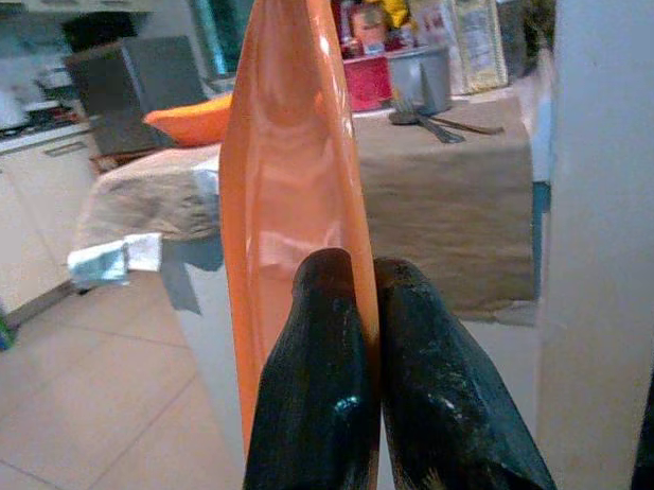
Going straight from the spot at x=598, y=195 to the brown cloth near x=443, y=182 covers 12.4 cm.
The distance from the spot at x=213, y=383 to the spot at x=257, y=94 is 67.4 cm.
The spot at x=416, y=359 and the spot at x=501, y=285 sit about 38.8 cm from each other.
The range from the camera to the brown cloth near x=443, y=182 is 39.0 cm.
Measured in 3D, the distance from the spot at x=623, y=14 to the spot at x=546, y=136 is 9.0 cm.
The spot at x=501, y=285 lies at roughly 41.6 cm from the camera.
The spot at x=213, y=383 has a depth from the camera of 75.2 cm.
